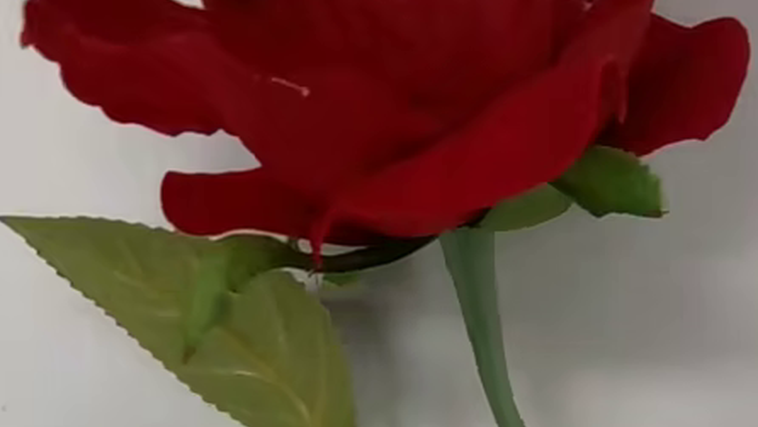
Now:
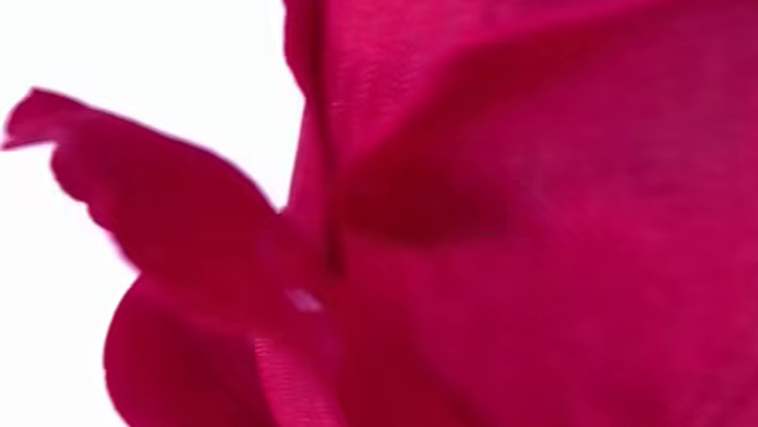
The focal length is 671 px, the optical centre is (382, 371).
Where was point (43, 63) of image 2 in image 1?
out of view
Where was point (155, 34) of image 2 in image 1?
out of view
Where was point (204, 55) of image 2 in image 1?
out of view
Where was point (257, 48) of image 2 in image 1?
out of view
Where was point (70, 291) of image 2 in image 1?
out of view
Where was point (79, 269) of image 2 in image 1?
out of view
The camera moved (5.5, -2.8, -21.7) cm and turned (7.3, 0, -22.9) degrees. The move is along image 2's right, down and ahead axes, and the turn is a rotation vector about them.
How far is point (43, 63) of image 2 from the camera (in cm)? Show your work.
Same point in image 1: out of view, so can't triangulate
Depth by eye ≈ 42.7 cm
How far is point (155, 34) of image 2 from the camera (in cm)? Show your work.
Same point in image 1: out of view, so can't triangulate
Depth by eye ≈ 39.5 cm
